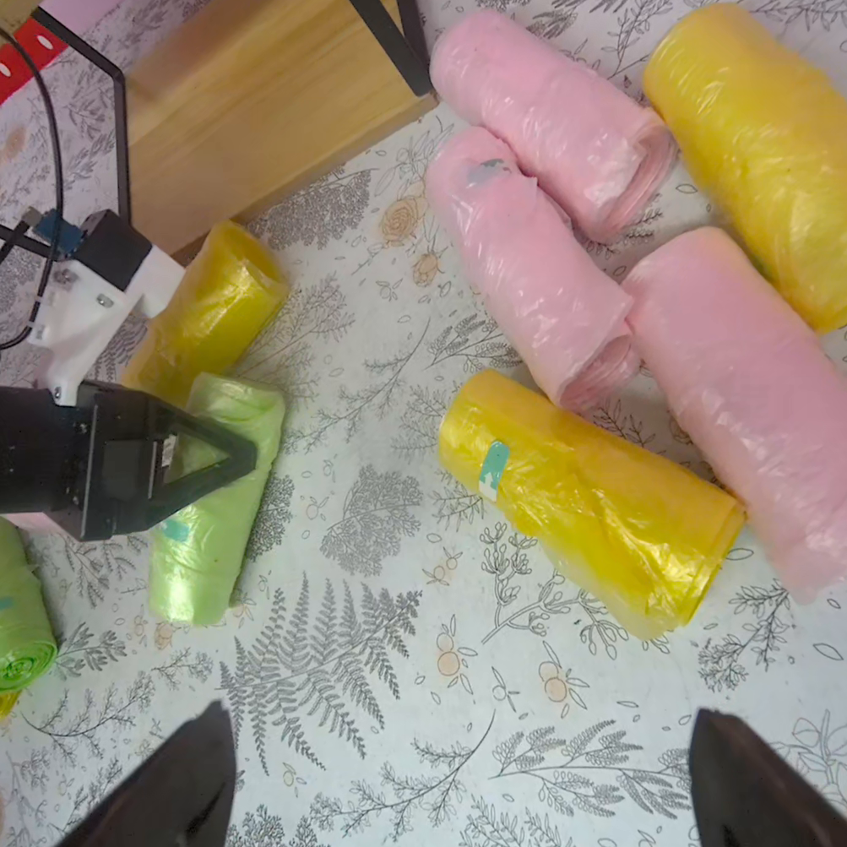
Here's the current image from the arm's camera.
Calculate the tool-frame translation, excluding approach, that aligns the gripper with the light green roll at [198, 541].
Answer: The sideways and vertical offset from the gripper's axis to the light green roll at [198, 541] is 0.155 metres left and 0.118 metres down.
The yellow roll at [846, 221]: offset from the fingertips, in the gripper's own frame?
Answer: The fingertips will meet the yellow roll at [846, 221] after a gripper-frame move of 0.143 metres right, 0.059 metres up and 0.159 metres forward.
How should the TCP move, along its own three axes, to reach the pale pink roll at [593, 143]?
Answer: The TCP reaches the pale pink roll at [593, 143] after a tool-frame translation of 0.060 metres right, 0.082 metres up and 0.220 metres forward.
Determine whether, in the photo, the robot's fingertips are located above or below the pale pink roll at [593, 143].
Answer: In the photo, the robot's fingertips are below the pale pink roll at [593, 143].
